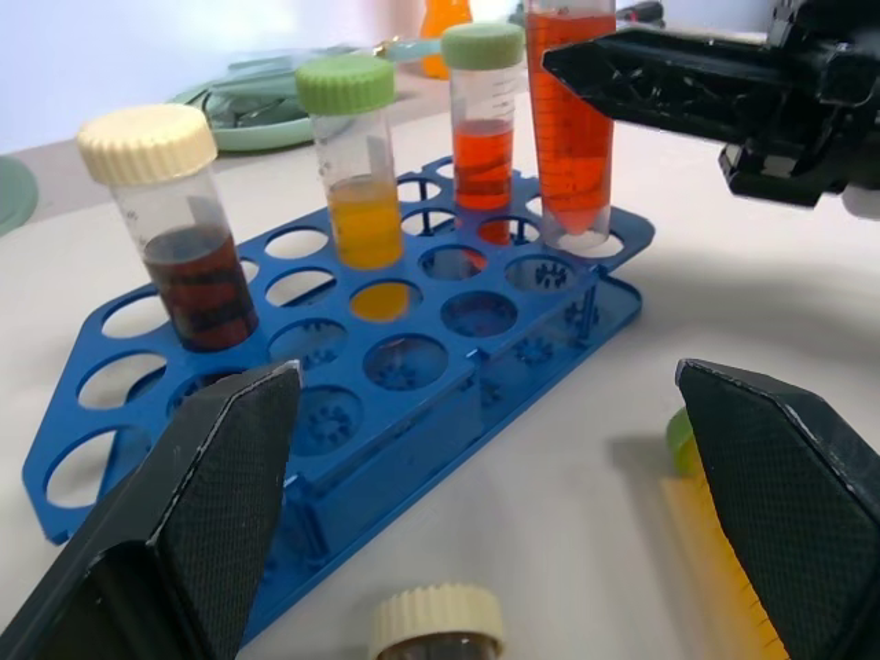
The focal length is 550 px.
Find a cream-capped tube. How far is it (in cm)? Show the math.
Position in the image: (425, 627)
Opposite edges: (373, 621), (502, 621)
Apparent size = 502 - 373 = 129 px
Physical size ~ 3.2 cm
Depth = focal length * physical size / apparent size = 550 * 3.2 / 129 = 13.6 cm
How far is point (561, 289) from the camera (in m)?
0.213
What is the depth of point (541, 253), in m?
0.226
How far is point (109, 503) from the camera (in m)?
0.060
